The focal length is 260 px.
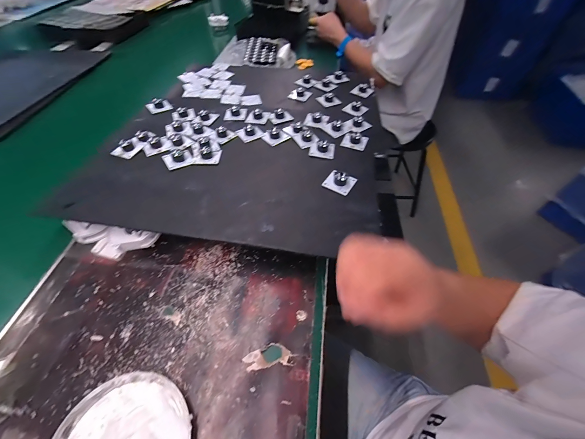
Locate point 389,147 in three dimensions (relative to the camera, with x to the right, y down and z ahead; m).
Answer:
(0.394, -0.292, 1.059)

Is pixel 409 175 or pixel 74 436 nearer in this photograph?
pixel 74 436

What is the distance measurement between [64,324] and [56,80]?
0.751 m

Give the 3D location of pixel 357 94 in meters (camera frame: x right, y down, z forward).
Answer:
(0.160, -0.306, 0.635)

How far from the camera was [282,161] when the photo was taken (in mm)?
447

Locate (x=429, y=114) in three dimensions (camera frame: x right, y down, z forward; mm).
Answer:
(519, -398, 984)

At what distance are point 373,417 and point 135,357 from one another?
0.358 meters

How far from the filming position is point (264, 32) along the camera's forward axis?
0.920 m

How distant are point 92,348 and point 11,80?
0.918 metres

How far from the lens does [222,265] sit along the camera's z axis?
14.71 inches

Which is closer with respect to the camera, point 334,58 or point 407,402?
point 407,402

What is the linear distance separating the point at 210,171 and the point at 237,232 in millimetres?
138

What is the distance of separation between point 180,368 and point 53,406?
0.419 feet

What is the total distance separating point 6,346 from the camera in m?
0.305

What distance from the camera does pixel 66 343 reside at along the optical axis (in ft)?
1.015

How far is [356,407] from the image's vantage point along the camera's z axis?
42.0 cm

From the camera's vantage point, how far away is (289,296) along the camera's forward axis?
347 mm

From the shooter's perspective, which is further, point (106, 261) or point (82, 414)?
point (106, 261)

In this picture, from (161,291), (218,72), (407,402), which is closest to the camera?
(161,291)

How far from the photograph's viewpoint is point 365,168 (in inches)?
17.31

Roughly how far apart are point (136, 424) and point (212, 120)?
48.4cm

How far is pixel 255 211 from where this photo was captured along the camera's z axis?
0.367m

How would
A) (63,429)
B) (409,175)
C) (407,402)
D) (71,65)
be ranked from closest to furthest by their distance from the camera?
(63,429) → (407,402) → (71,65) → (409,175)
